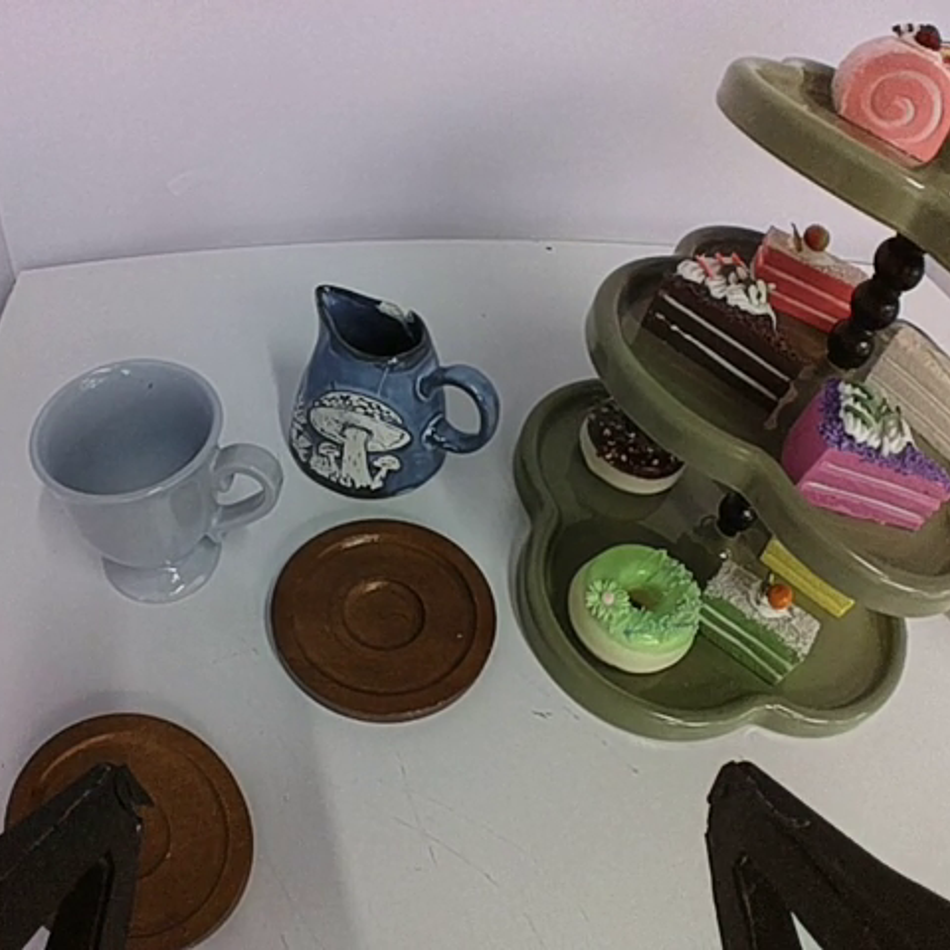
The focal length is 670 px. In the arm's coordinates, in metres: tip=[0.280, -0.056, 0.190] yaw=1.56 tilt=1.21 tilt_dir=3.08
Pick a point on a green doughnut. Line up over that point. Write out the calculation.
Green doughnut: pixel (638, 602)
Spot straight below the gripper: (366, 916)
Error right in the picture: about 0.129 m
Error up in the picture: about 0.148 m
Picture right, in the arm's axes = (cos(yaw), sin(yaw)) = (cos(1.56), sin(1.56)) = (0.011, 1.000)
Picture up, in the arm's axes = (-sin(yaw), cos(yaw)) = (-1.000, 0.011)
Move = error right * picture right + error up * picture up = 0.129 * (0.011, 1.000) + 0.148 * (-1.000, 0.011) = (-0.147, 0.131) m
Target = tip + move = (0.280, -0.056) + (-0.147, 0.131) = (0.133, 0.075) m
Length of the move = sqrt((-0.147)^2 + 0.131^2) = 0.197 m
Already lined up (within 0.02 m)? 0.197 >= 0.02, so no
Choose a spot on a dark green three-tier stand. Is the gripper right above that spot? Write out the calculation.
Dark green three-tier stand: pixel (705, 699)
Spot straight below the gripper: (366, 916)
Error right in the picture: about 0.165 m
Error up in the picture: about 0.099 m
Picture right, in the arm's axes = (cos(yaw), sin(yaw)) = (cos(1.56), sin(1.56)) = (0.011, 1.000)
Picture up, in the arm's axes = (-sin(yaw), cos(yaw)) = (-1.000, 0.011)
Move = error right * picture right + error up * picture up = 0.165 * (0.011, 1.000) + 0.099 * (-1.000, 0.011) = (-0.097, 0.166) m
Target = tip + move = (0.280, -0.056) + (-0.097, 0.166) = (0.183, 0.110) m
Length of the move = sqrt((-0.097)^2 + 0.166^2) = 0.192 m
Lined up (within 0.02 m)? 0.192 >= 0.02, so no
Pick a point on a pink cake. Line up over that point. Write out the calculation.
Pink cake: pixel (899, 90)
Spot straight below the gripper: (366, 916)
Error right in the picture: about 0.193 m
Error up in the picture: about 0.233 m
Picture right, in the arm's axes = (cos(yaw), sin(yaw)) = (cos(1.56), sin(1.56)) = (0.011, 1.000)
Picture up, in the arm's axes = (-sin(yaw), cos(yaw)) = (-1.000, 0.011)
Move = error right * picture right + error up * picture up = 0.193 * (0.011, 1.000) + 0.233 * (-1.000, 0.011) = (-0.231, 0.196) m
Target = tip + move = (0.280, -0.056) + (-0.231, 0.196) = (0.049, 0.140) m
Length of the move = sqrt((-0.231)^2 + 0.196^2) = 0.303 m
Already lined up (within 0.02 m)? 0.303 >= 0.02, so no
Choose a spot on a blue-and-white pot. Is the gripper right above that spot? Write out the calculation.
Blue-and-white pot: pixel (380, 408)
Spot straight below the gripper: (366, 916)
Error right in the picture: about -0.008 m (as if seen from straight overhead; perspective puts the point's pixel right of the landing spot)
Error up in the picture: about 0.233 m
Picture right, in the arm's axes = (cos(yaw), sin(yaw)) = (cos(1.56), sin(1.56)) = (0.011, 1.000)
Picture up, in the arm's axes = (-sin(yaw), cos(yaw)) = (-1.000, 0.011)
Move = error right * picture right + error up * picture up = -0.008 * (0.011, 1.000) + 0.233 * (-1.000, 0.011) = (-0.233, -0.005) m
Target = tip + move = (0.280, -0.056) + (-0.233, -0.005) = (0.047, -0.061) m
Length of the move = sqrt((-0.233)^2 + (-0.005)^2) = 0.233 m
Lined up (within 0.02 m)? 0.233 >= 0.02, so no
